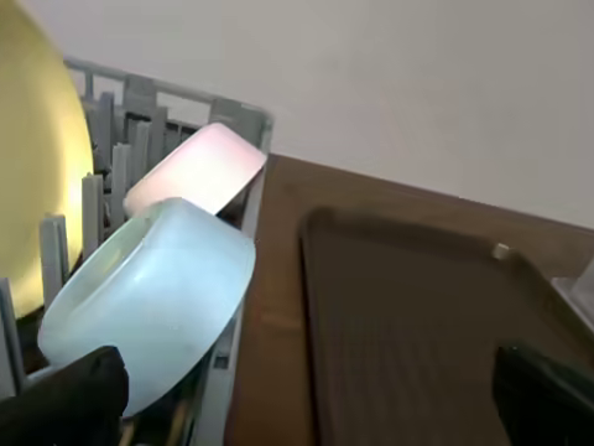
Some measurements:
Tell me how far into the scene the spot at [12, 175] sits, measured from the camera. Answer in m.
0.265 meters.
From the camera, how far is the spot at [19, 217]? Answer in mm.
266 millimeters.
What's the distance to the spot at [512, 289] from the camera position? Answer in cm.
45.4 centimeters.
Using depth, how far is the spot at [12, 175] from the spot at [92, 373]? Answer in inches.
9.5 inches.
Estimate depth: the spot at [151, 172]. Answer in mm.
286 millimeters.
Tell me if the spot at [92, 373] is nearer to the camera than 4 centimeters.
No.
